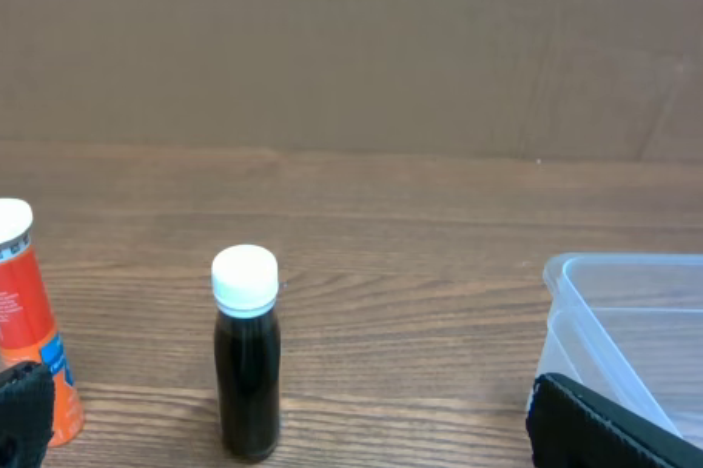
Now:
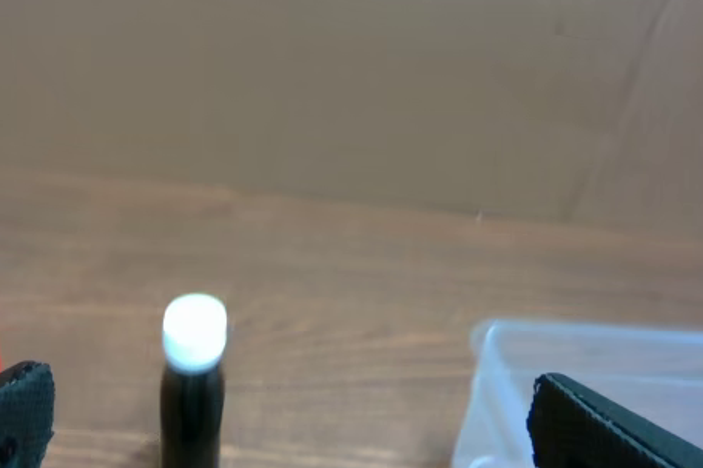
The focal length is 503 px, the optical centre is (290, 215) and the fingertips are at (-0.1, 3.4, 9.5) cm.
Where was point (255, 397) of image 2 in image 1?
[312, 350]
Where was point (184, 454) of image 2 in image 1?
[242, 405]
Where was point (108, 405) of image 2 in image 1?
[164, 362]
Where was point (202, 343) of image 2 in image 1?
[253, 290]
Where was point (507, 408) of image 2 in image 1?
[589, 344]
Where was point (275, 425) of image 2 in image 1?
[335, 377]
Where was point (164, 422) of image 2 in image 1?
[219, 372]
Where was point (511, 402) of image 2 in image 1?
[592, 338]
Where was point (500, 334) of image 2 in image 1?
[577, 268]
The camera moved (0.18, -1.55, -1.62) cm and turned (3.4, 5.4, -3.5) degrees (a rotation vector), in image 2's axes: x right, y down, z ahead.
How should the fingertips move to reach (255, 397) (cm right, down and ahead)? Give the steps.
In image 1: (312, 350)
Lens distortion: small
Corrected for the turn = (312, 350) rotated by (-3.4, -5.4, 3.5) degrees = (255, 382)
Parallax in y = 382 − 397 = -15 px
Pixels from centre = 382 − 215 = 167 px
Depth = (focal length × move down − pixels from centre × move ahead) ÷ parallax = (503 × (-1.55) − 167 × (-1.62)) ÷ (-15) = (-779.65 − (-270.54)) ÷ (-15) = -509.11 ÷ (-15) = 33.9 cm
Right of the camera = (x − centre x) × depth ÷ focal length = (255 − 290) × 33.9 ÷ 503 = -2.4 cm
Down from the camera = (y − centre y) × depth ÷ focal length = (397 − 215) × 33.9 ÷ 503 = 12.3 cm
From the fingertips = (right, down, depth) − fingertips = (-2.4, 12.3, 33.9) − (-0.1, 3.4, 9.5) = (-2.3, 8.9, 24.4) cm
Would closing now pinch that exact spot? no
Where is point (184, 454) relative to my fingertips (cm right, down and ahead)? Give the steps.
In image 1: (242, 405)
Lens distortion: small, but the point shifts too little to triangulate reliably
Estimated depth ≈ 24.1 cm
Right of the camera ≈ -5.2 cm
Down from the camera ≈ 11.6 cm
From the fingertips = (right, down, depth) − fingertips = (-5.2, 11.6, 24.1) − (-0.1, 3.4, 9.5) = (-5.1, 8.2, 14.6) cm
Would closing now pinch that exact spot? no
